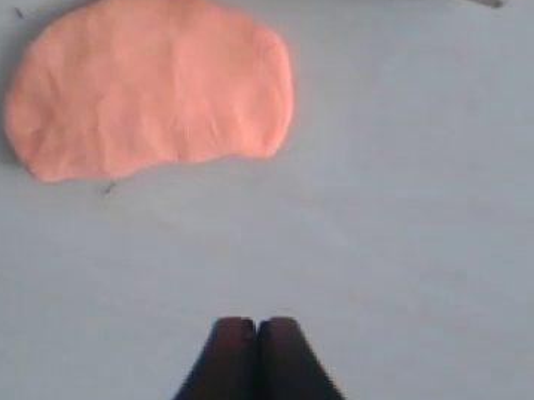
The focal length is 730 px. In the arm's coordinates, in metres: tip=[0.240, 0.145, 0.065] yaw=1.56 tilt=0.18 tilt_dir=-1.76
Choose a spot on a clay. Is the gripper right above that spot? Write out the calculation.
Clay: pixel (155, 75)
Spot straight below the gripper: (306, 201)
Error right in the image ≈ -0.038 m
Error up in the image ≈ 0.035 m
Image right, in the arm's axes = (cos(yaw), sin(yaw)) = (cos(1.56), sin(1.56)) = (0.011, 1.000)
Image up, in the arm's axes = (-sin(yaw), cos(yaw)) = (-1.000, 0.011)
Move = error right * image right + error up * image up = -0.038 * (0.011, 1.000) + 0.035 * (-1.000, 0.011) = (-0.035, -0.038) m
New position = tip + move = (0.240, 0.145) + (-0.035, -0.038) = (0.205, 0.107) m
Distance to move = sqrt((-0.035)^2 + (-0.038)^2) = 0.052 m
Lined up (within 0.02 m)? 0.052 >= 0.02, so no
